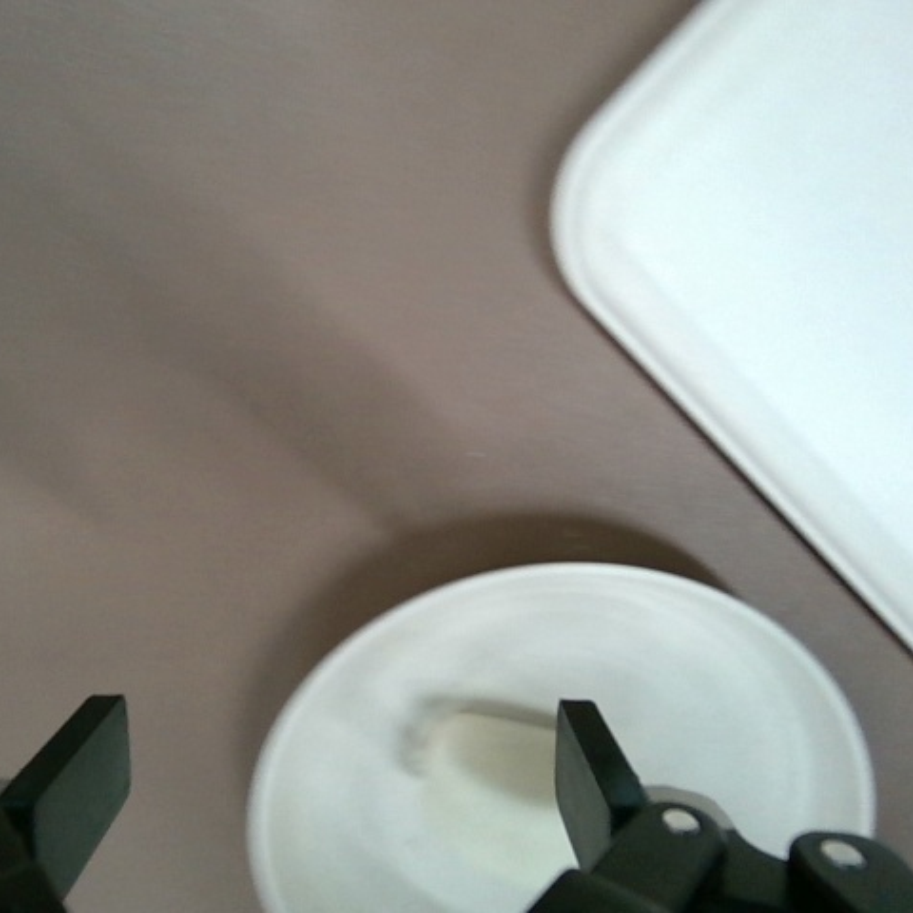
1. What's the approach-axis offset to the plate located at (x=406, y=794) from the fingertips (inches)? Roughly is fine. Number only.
4
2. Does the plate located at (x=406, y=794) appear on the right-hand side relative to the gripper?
Yes.
